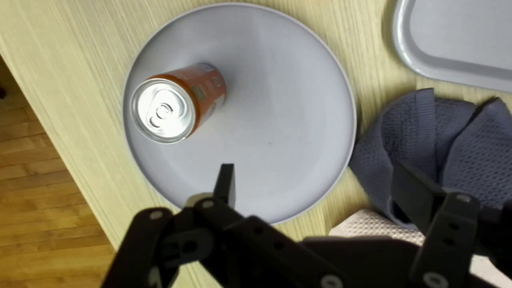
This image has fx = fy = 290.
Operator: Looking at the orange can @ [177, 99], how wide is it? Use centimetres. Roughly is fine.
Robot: Around 5 centimetres, I'd say.
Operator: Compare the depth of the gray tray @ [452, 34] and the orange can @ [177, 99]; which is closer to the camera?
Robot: Should be the orange can.
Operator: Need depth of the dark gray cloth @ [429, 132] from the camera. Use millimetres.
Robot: It's roughly 297 millimetres from the lens.
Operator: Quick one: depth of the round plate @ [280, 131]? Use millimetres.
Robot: About 337 millimetres.
